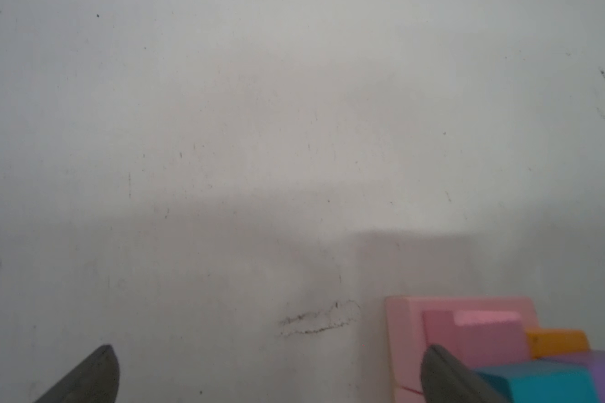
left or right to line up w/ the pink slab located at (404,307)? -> Right.
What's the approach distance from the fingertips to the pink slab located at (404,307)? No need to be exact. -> 0.03m.
